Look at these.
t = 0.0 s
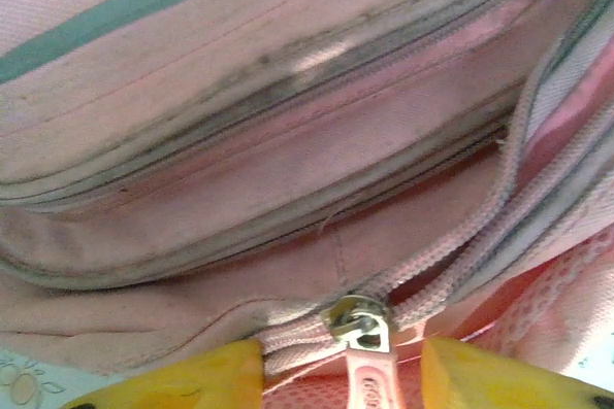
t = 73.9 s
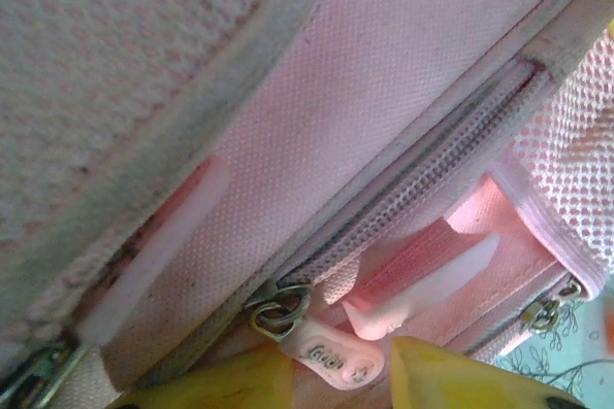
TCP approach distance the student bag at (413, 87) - 1.2 centimetres
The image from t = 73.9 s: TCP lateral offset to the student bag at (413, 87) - right: 1.4 centimetres
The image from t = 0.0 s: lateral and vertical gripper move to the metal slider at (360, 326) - right: 0.4 centimetres / up: 1.5 centimetres
